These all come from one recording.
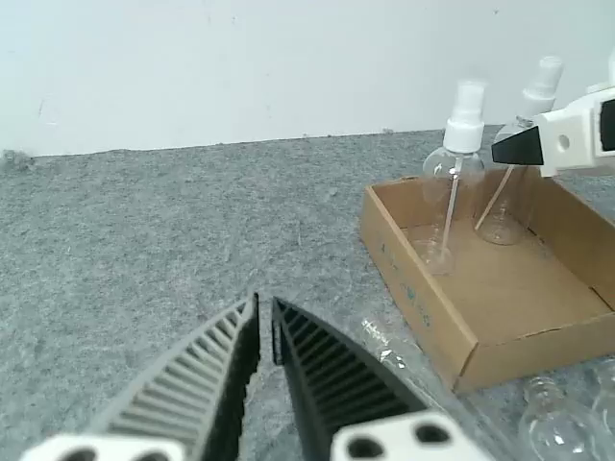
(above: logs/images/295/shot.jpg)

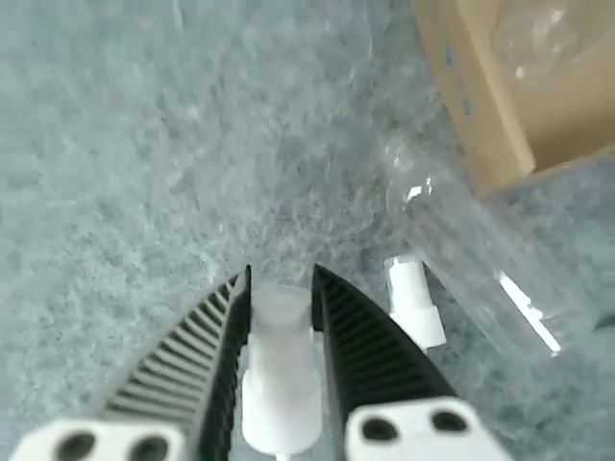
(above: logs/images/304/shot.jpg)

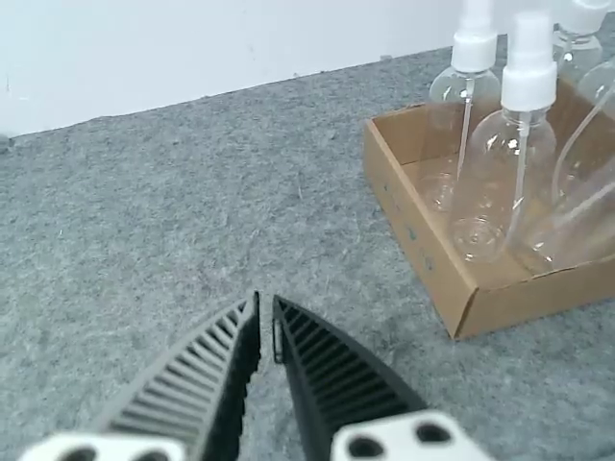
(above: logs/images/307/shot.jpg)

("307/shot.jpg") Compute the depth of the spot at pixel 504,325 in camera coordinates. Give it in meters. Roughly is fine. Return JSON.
{"estimate_m": 0.26}
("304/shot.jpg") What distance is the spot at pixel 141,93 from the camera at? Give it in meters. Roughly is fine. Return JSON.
{"estimate_m": 0.22}
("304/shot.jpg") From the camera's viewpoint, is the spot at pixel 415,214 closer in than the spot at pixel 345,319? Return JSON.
{"estimate": false}
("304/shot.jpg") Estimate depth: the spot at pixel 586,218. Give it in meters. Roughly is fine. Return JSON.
{"estimate_m": 0.19}
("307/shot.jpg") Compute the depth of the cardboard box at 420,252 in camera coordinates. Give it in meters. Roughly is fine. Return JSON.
{"estimate_m": 0.29}
